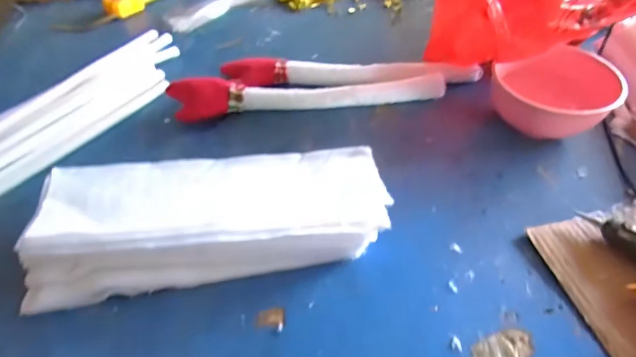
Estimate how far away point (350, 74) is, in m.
0.58
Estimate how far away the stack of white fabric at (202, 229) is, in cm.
41.3
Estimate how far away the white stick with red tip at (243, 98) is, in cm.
56.5
